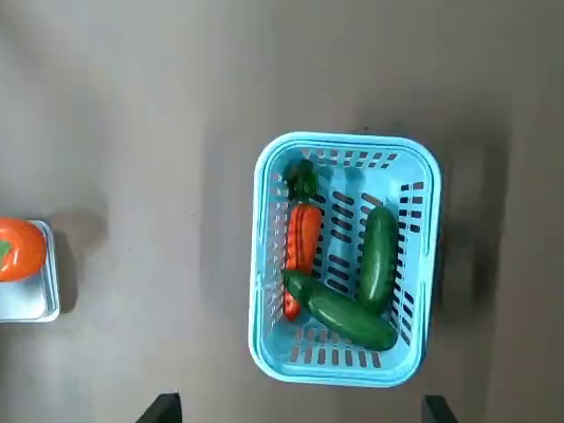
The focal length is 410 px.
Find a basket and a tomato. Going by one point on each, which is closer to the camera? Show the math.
Basket: at (366, 171), depth ~ 57.2 cm
Tomato: at (16, 243), depth ~ 51.0 cm
Compare the depths: 51.0 < 57.2
Answer: tomato
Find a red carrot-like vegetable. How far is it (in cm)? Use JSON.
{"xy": [306, 216], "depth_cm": 54.9}
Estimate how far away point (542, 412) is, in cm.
62.4
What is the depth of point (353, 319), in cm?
52.0
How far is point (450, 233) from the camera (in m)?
0.592
